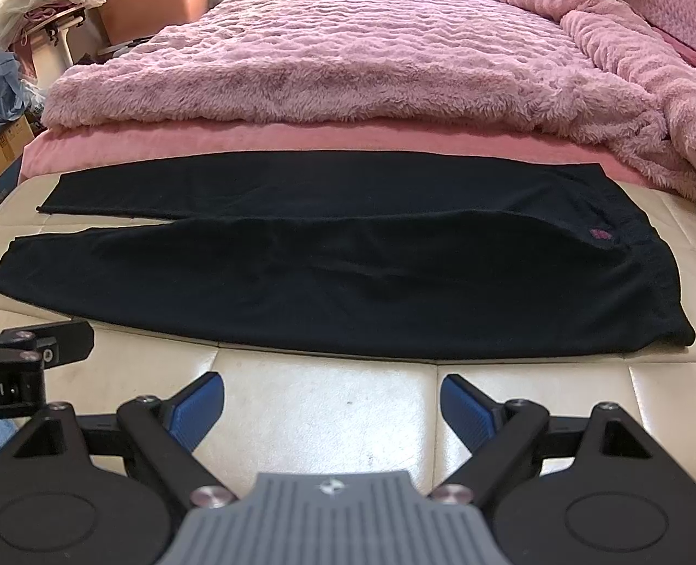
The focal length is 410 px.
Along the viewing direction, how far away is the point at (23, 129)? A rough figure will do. Estimated at 109 cm.
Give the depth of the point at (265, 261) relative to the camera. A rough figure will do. Around 42 cm.
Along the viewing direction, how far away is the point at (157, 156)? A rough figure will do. Maybe 62 cm.
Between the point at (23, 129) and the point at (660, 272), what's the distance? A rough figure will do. It comes to 182 cm.
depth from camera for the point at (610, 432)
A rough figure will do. Somewhere near 8 cm.
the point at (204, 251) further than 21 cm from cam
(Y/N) Y.
